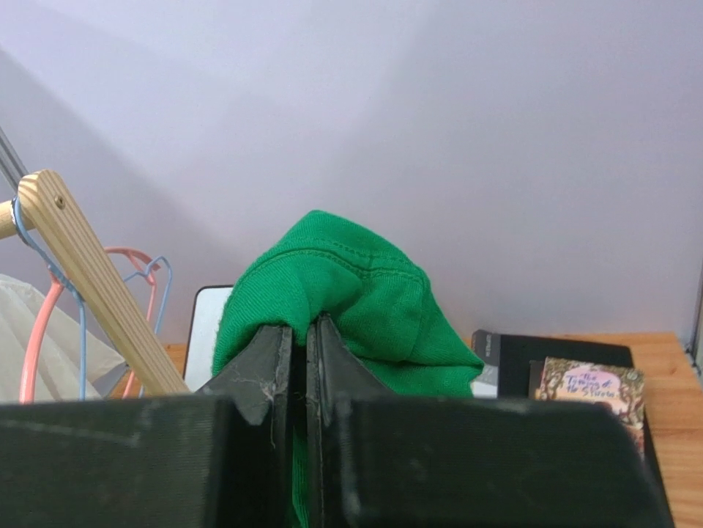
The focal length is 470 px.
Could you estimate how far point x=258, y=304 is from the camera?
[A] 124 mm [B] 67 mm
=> A
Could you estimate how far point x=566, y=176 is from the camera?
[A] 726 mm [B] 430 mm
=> A
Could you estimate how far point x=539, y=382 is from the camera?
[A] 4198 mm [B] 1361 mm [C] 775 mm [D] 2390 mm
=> C
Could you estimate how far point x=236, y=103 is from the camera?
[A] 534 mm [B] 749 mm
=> B
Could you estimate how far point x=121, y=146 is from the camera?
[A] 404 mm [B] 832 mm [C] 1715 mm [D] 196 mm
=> B
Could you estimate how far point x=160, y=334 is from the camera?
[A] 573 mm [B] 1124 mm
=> B
